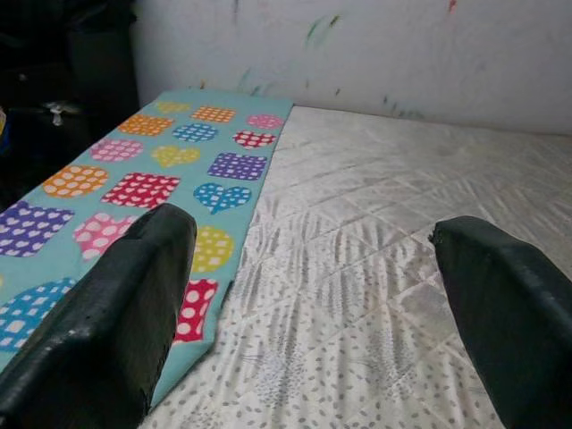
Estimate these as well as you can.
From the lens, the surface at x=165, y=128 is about 109 centimeters away.
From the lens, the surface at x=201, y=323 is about 51 centimeters away.
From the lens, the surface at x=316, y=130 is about 121 centimeters away.
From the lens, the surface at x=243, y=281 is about 60 centimeters away.
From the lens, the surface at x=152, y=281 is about 7 centimeters away.
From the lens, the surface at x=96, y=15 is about 103 centimeters away.
